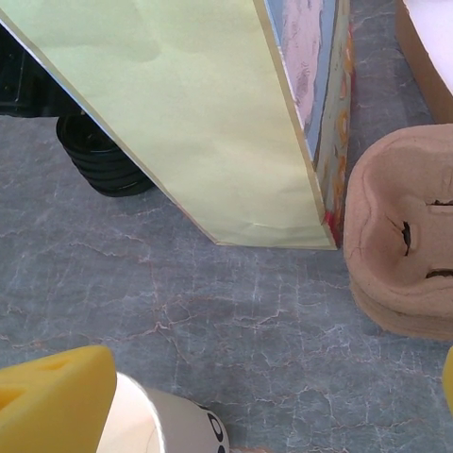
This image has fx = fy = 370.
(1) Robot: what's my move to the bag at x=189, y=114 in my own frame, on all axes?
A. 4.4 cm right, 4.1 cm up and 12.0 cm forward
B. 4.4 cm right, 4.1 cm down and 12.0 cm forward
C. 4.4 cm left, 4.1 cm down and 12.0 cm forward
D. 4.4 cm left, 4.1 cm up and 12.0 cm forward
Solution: D. 4.4 cm left, 4.1 cm up and 12.0 cm forward
